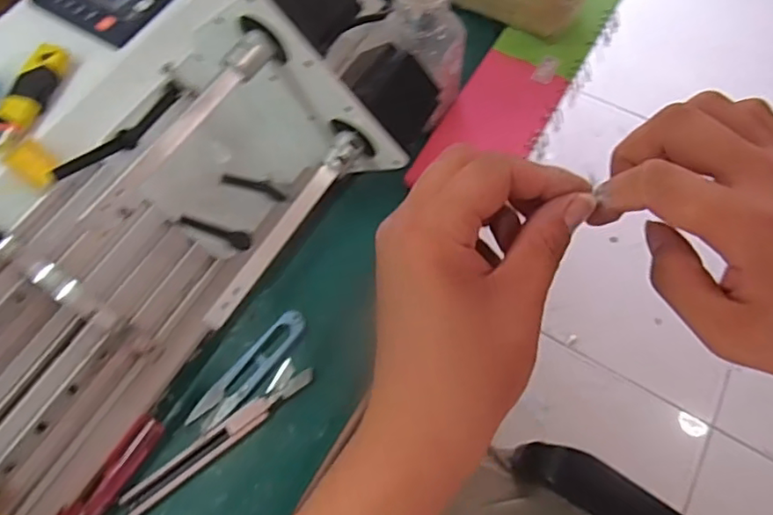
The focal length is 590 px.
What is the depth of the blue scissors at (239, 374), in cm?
42.0
